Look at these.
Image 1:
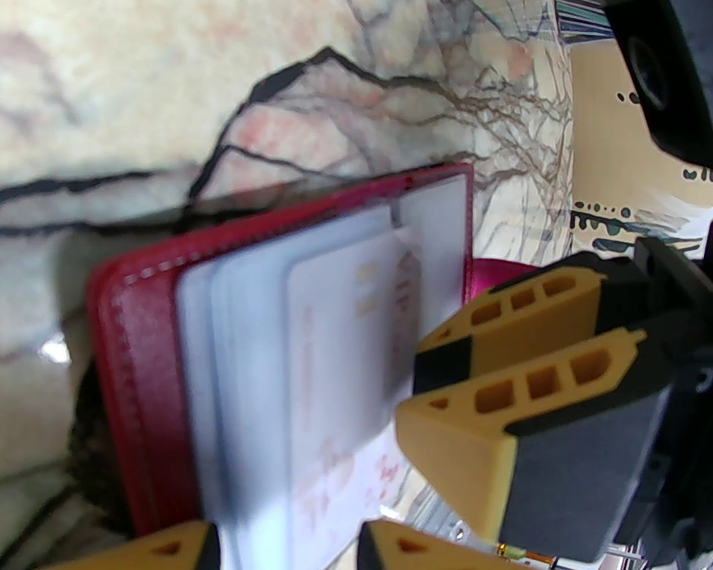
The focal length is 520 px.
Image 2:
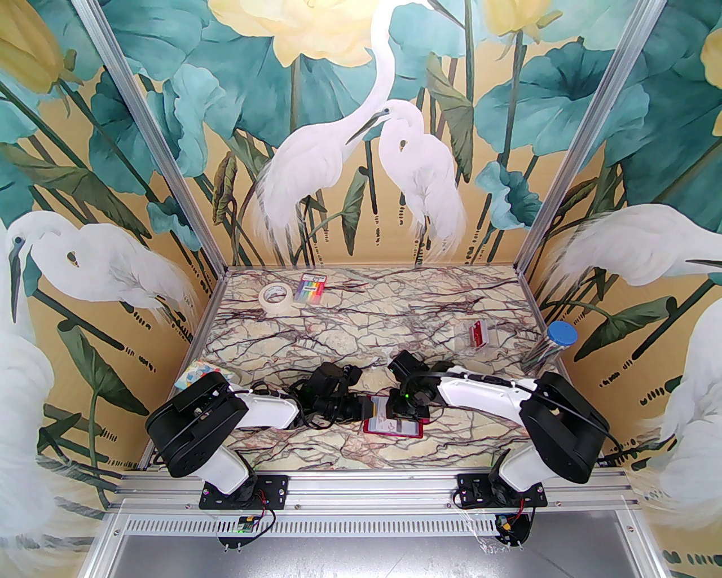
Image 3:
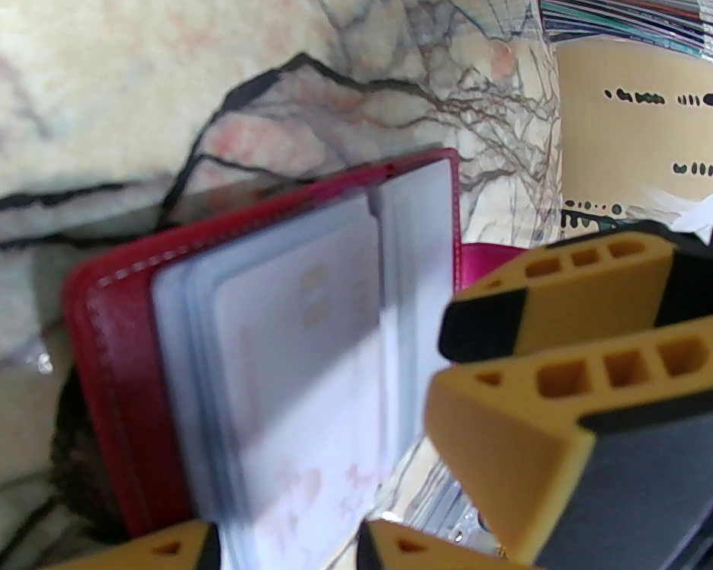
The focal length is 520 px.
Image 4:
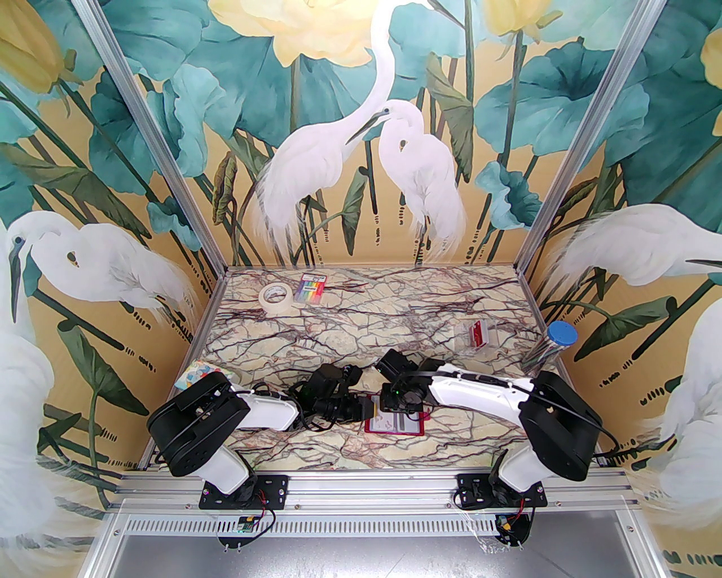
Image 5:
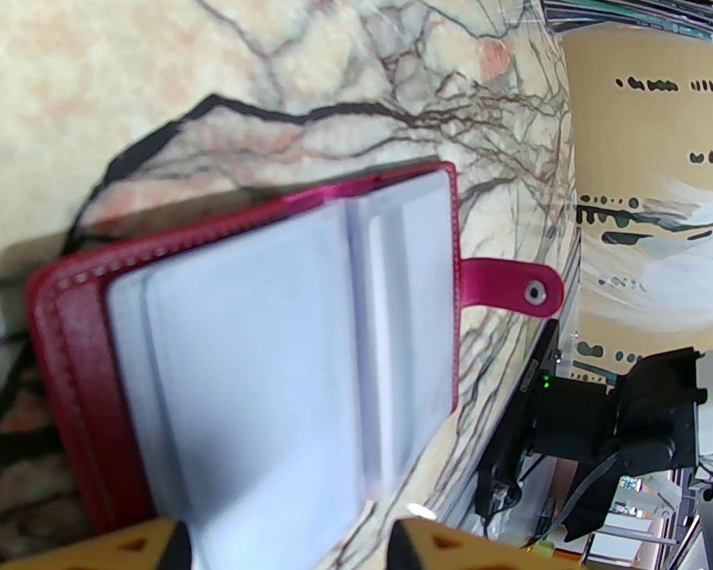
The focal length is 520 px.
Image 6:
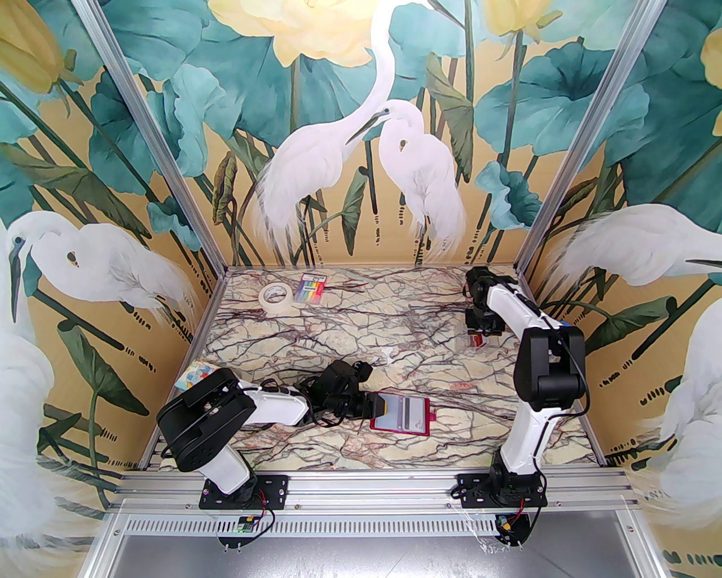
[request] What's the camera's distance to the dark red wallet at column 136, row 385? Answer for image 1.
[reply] The camera is separated from the dark red wallet at column 136, row 385 by 6.7 cm.
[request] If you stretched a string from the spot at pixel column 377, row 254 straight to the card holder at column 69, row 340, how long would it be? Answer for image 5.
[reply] In the real scene, the spot at pixel column 377, row 254 and the card holder at column 69, row 340 are separated by 8.2 cm, point to point.
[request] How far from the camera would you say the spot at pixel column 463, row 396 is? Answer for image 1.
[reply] Along the camera's viewing axis, the spot at pixel column 463, row 396 is 11.5 cm out.
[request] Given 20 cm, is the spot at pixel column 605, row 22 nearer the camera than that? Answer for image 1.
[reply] Nope
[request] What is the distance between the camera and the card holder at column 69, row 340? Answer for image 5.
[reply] From the lens, the card holder at column 69, row 340 is about 6.6 cm away.
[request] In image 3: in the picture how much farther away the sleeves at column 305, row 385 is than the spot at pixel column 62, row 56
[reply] Compared with the spot at pixel column 62, row 56, the sleeves at column 305, row 385 is farther from the lens by 4.7 cm.
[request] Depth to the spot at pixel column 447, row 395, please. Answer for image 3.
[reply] The camera is separated from the spot at pixel column 447, row 395 by 9.5 cm.
